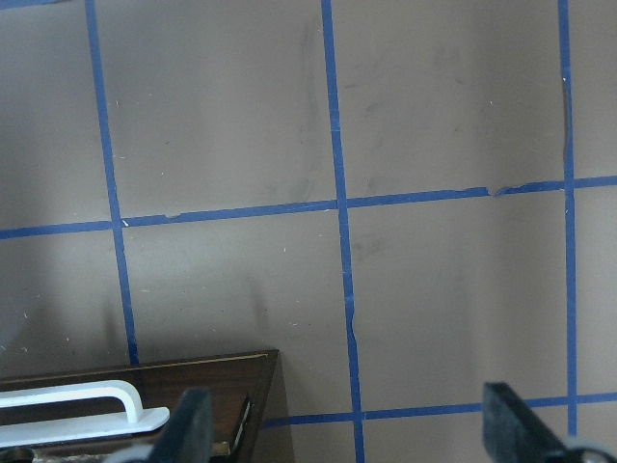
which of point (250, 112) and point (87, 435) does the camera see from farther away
Point (250, 112)
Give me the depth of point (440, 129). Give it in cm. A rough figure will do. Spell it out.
Forty-six centimetres
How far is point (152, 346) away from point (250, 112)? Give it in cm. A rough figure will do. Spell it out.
Twenty-eight centimetres
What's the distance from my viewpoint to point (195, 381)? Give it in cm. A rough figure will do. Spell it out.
Forty-four centimetres
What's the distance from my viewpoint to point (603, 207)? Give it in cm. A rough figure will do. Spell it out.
Forty-seven centimetres
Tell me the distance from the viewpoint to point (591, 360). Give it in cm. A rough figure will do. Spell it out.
Forty-nine centimetres
